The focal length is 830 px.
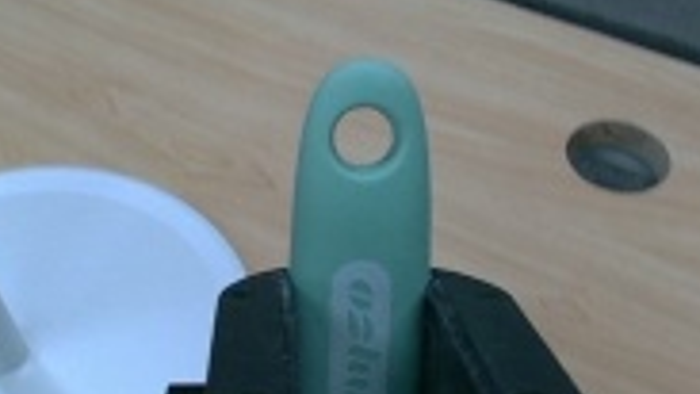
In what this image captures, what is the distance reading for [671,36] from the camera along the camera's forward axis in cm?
145.7

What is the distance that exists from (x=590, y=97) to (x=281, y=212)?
0.582 feet

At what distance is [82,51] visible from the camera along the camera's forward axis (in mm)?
467

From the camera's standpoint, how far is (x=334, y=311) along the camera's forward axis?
0.098 metres

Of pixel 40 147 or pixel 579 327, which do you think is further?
pixel 40 147

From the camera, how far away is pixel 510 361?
0.083 metres

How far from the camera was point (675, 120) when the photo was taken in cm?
44.0

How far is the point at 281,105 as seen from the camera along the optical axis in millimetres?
441

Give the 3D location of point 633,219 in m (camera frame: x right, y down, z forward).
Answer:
(0.129, 0.011, 0.393)

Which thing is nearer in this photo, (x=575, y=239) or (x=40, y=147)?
(x=575, y=239)

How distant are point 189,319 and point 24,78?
199 mm

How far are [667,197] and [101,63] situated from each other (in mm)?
301

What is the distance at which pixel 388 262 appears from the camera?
9.7 centimetres

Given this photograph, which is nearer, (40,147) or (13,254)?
(13,254)

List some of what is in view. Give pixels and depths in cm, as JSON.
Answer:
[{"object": "handle", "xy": [357, 346], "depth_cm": 10.0}]

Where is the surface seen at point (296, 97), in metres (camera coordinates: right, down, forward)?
(-0.029, -0.051, 0.445)

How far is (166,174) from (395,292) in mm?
323

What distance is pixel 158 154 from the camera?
415 mm
